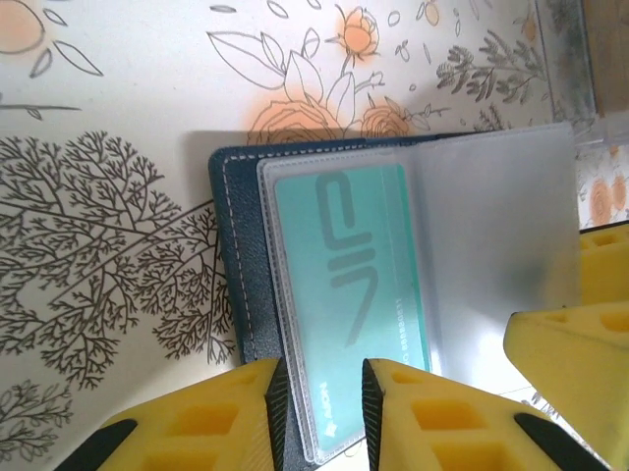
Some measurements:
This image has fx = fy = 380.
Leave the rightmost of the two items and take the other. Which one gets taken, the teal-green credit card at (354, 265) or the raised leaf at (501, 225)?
the teal-green credit card
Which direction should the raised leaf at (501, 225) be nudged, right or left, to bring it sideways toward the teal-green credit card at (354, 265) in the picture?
left
